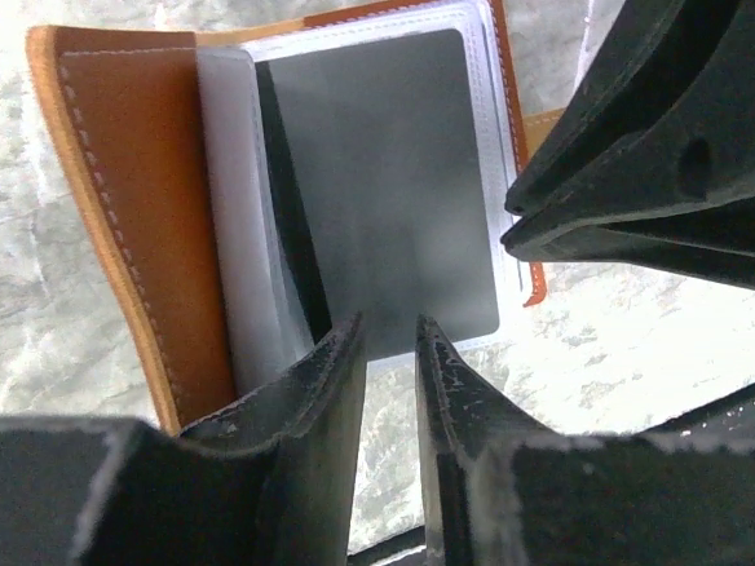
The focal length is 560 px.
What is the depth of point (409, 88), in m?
0.140
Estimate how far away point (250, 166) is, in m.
0.130
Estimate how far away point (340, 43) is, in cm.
13.4
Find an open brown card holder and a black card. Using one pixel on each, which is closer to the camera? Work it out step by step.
Open brown card holder: at (118, 166), depth ≈ 10.1 cm
Black card: at (384, 178), depth ≈ 14.5 cm
Comparison: 10.1 < 14.5
Answer: open brown card holder
